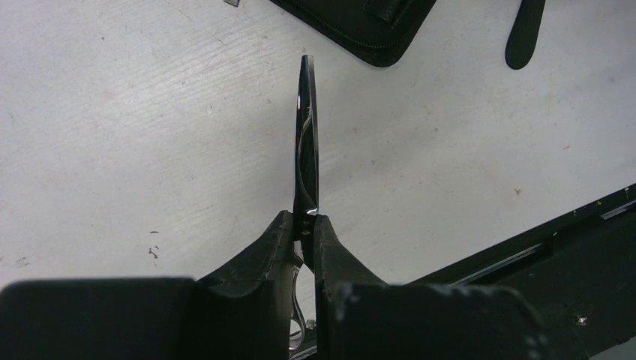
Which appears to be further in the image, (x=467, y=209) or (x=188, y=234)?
(x=467, y=209)

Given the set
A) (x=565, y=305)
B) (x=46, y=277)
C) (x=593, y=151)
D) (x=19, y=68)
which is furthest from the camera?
(x=565, y=305)

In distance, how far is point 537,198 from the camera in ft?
0.857

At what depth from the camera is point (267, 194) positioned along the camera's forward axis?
228mm

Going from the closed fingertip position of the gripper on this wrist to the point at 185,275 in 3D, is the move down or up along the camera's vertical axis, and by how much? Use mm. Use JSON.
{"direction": "down", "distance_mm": 50}

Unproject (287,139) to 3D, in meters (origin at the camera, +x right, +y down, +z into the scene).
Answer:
(-0.019, -0.030, 0.220)

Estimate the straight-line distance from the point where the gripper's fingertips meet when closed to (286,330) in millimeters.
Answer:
61

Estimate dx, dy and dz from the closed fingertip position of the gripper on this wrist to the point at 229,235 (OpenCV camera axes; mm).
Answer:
(-57, 20, 83)

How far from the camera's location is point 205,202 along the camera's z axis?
0.733 feet

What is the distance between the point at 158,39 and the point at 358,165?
150mm

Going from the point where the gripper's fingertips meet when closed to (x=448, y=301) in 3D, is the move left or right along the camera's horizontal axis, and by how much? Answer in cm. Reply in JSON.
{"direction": "right", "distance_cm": 1.8}

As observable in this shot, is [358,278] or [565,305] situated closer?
[358,278]

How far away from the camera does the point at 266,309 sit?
0.192 ft

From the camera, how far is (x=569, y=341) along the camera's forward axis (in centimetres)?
30.5

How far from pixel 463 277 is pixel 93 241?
0.283m

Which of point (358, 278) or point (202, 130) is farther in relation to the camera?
point (202, 130)

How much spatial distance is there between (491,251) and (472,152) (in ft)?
0.292

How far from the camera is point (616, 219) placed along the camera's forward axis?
0.928ft

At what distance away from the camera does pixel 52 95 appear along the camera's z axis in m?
0.193

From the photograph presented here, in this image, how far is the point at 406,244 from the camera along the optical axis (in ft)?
0.835

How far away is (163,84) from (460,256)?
0.254 meters

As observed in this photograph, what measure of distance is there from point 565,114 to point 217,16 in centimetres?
26.0

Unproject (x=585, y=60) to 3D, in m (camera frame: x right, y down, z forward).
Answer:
(0.198, -0.091, 0.236)

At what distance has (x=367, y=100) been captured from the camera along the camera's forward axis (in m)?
0.221

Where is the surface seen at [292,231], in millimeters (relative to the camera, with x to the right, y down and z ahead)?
(-9, 17, 120)

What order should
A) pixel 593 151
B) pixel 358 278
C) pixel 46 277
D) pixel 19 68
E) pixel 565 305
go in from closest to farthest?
pixel 358 278
pixel 19 68
pixel 46 277
pixel 593 151
pixel 565 305

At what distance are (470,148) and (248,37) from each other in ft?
0.574
